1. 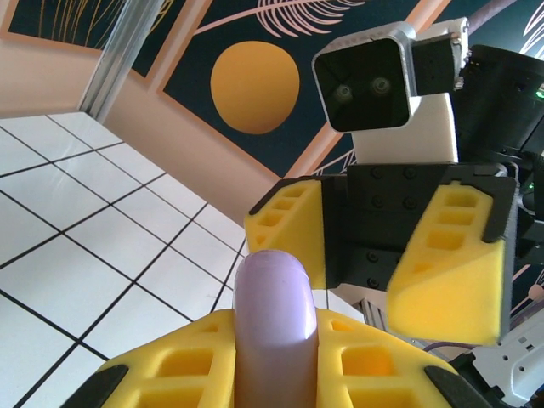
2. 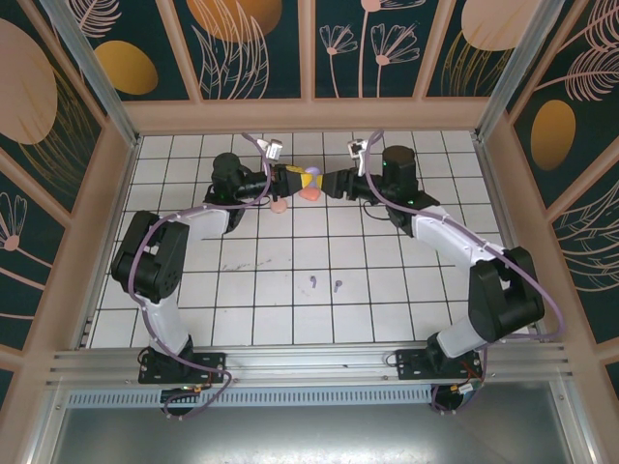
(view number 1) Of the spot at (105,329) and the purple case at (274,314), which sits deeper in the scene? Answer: The spot at (105,329)
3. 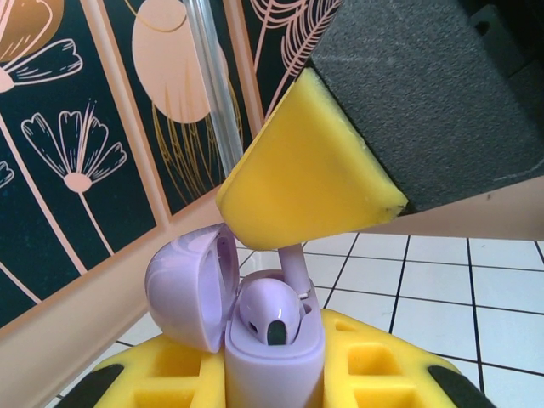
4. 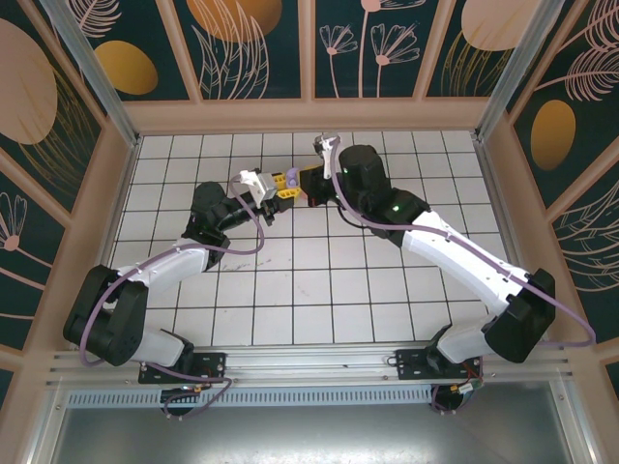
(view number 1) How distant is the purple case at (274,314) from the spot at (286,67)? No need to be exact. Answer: 64 centimeters
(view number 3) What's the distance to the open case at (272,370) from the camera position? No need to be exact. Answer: 6 centimeters
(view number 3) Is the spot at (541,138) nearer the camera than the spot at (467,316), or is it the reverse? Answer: The spot at (541,138)
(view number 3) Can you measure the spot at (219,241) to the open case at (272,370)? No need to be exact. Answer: 3 centimeters
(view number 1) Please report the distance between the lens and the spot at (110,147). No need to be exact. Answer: 60 centimeters
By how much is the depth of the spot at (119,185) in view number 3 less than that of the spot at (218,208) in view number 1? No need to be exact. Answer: 17 centimeters
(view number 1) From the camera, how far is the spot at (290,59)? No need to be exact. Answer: 64 centimeters
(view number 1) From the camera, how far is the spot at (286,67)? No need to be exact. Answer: 64 centimeters
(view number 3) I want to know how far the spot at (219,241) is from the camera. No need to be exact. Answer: 8 centimeters
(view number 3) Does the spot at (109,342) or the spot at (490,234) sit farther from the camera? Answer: The spot at (490,234)
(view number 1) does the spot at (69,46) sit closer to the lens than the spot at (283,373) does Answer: No
